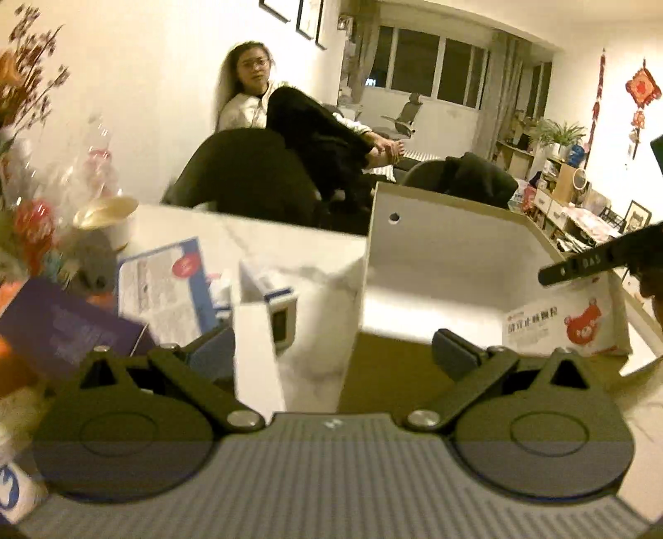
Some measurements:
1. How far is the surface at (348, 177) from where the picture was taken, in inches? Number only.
36.5
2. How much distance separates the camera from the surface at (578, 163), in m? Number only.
2.352
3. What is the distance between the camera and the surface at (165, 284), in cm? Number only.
27.9
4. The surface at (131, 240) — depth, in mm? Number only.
422
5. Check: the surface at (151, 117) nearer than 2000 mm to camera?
yes
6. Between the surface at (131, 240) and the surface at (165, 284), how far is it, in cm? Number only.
21.8
